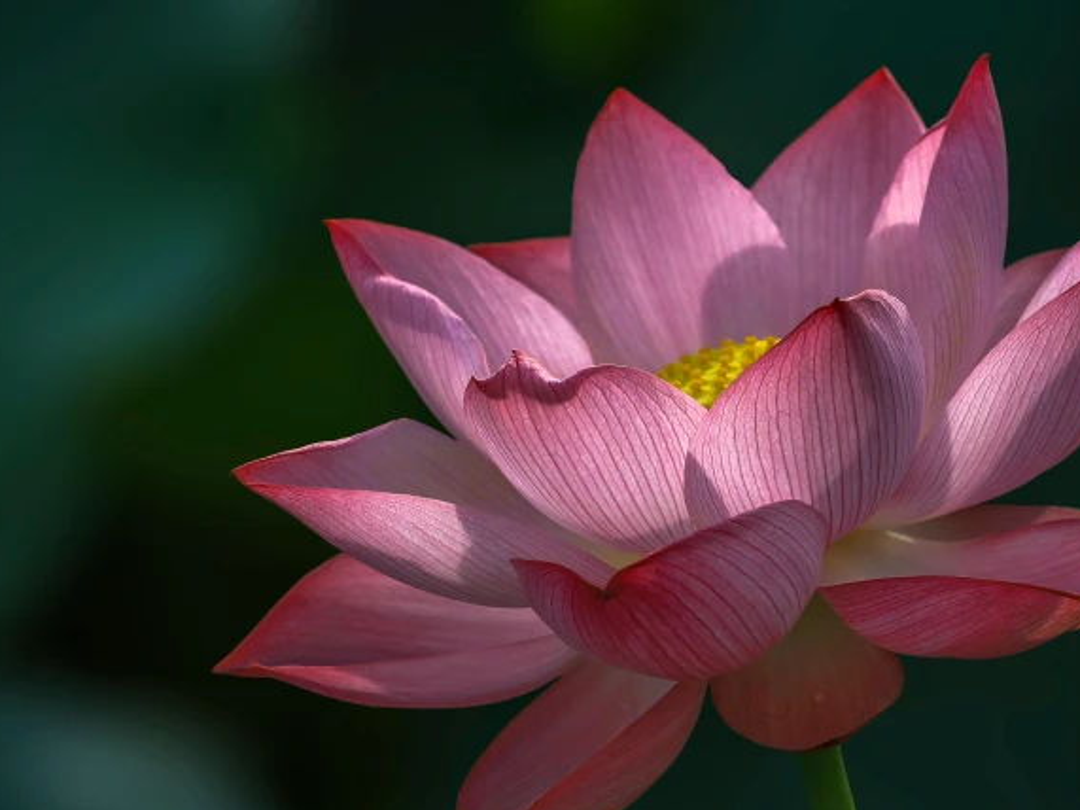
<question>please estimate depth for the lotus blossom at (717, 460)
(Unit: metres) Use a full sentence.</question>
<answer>The z-distance from the camera to the lotus blossom at (717, 460) is 0.406 m.</answer>
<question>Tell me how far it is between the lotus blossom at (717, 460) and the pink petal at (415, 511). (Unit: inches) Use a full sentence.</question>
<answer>The distance of the lotus blossom at (717, 460) from the pink petal at (415, 511) is about 2.3 in.</answer>
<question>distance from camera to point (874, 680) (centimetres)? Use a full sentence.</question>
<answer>From the viewpoint of this photo, point (874, 680) is 42.0 cm away.</answer>
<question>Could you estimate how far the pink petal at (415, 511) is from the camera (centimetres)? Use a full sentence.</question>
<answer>The pink petal at (415, 511) is at a depth of 41.7 cm.</answer>
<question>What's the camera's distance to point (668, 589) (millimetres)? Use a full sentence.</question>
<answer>From where the picture was taken, point (668, 589) is about 390 mm away.</answer>
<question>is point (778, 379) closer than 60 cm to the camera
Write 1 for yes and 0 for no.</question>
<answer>1</answer>
